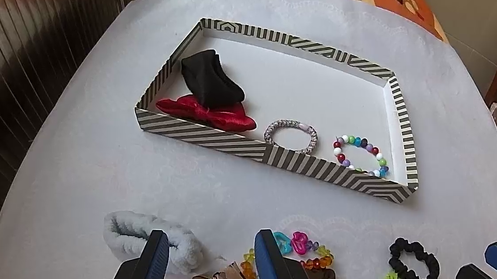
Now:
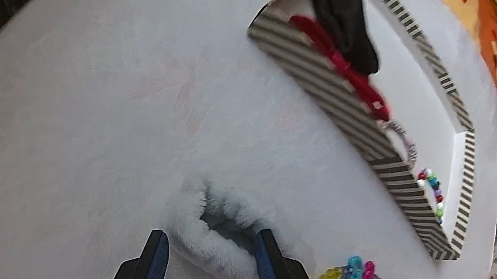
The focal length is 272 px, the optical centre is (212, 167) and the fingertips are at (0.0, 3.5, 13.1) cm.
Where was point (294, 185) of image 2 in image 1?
[199, 202]
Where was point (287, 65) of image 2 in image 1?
[170, 134]
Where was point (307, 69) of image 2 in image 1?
[179, 130]
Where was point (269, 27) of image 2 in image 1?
[148, 118]
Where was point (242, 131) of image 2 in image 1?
[154, 183]
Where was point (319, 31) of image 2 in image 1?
[178, 103]
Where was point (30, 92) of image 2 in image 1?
[37, 207]
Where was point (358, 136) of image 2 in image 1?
[242, 150]
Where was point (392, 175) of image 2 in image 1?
[287, 162]
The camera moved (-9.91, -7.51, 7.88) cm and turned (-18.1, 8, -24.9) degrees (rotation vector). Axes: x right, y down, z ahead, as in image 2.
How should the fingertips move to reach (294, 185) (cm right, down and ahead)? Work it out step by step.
In image 1: (199, 202)
Lens distortion: small
Corrected for the turn = (199, 202) rotated by (18.1, -8, 24.9) degrees = (166, 100)
Shift in x = 166 - 294 = -128 px
Pixels from centre = 166 - 212 = -46 px
Depth = (focal length * move right - pixels from centre * move ahead) / shift = (272 * (-9.91) - (-46) * 7.88) / (-128) = (-2695.52 - (-362.48)) / (-128) = -2333.04 / (-128) = 18.2 cm
Right of the camera ~ 5.7 cm
Down from the camera ~ 1.3 cm
From the fingertips = (right, down, depth) - fingertips = (5.7, 1.3, 18.2) - (0.0, 3.5, 13.1) = (5.7, -2.2, 5.1) cm
Between the fingers? no
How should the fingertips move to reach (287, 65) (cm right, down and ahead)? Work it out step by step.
In image 1: (170, 134)
Lens distortion: significant, but it mostly cancels in the depth
Corrected for the turn = (170, 134) rotated by (18.1, -8, 24.9) degrees = (165, 14)
Shift in x = 165 - 287 = -122 px
Pixels from centre = 165 - 212 = -47 px
Depth = (focal length * move right - pixels from centre * move ahead) / shift = (272 * (-9.91) - (-47) * 7.88) / (-122) = (-2695.52 - (-370.36)) / (-122) = -2325.16 / (-122) = 19.1 cm
Right of the camera ~ 5.7 cm
Down from the camera ~ -7.7 cm
From the fingertips = (right, down, depth) - fingertips = (5.7, -7.7, 19.1) - (0.0, 3.5, 13.1) = (5.7, -11.2, 6.0) cm
Between the fingers? no
